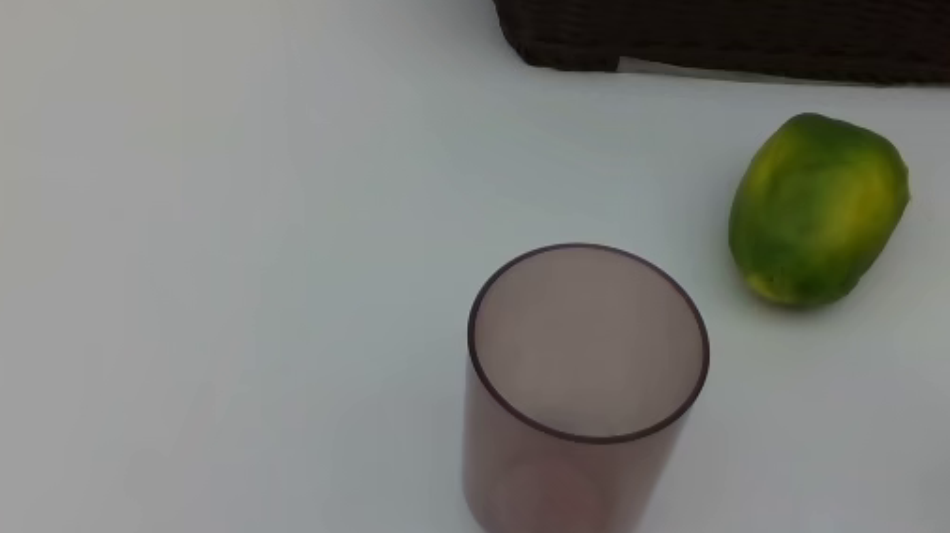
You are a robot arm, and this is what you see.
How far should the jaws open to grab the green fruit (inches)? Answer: Close to 2.3 in.
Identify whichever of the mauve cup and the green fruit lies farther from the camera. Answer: It would be the green fruit.
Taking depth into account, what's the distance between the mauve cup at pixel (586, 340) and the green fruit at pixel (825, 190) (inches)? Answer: roughly 4.9 in
